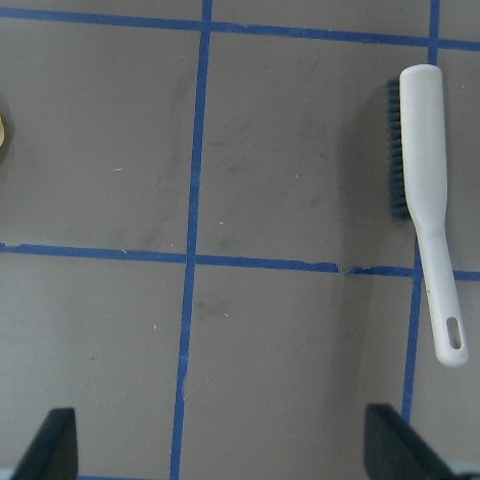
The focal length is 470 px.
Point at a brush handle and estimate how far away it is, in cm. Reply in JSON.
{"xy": [420, 82], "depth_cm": 43.8}
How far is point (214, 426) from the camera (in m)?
0.495
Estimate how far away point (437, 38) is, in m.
0.487
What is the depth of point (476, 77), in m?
0.490
